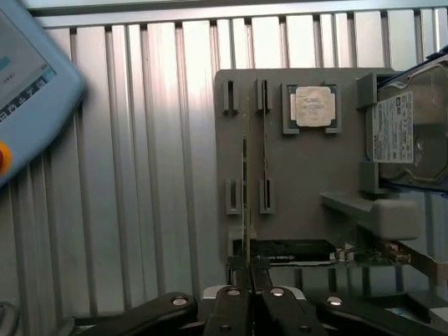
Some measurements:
Euclidean the spot at x=75, y=190–the hard drive at x=418, y=127 (mm): 350
depth difference (the spot at x=388, y=54 farther than the hard drive at x=418, y=127) (mm): 112
camera range to the spot at x=280, y=301 (mm): 102
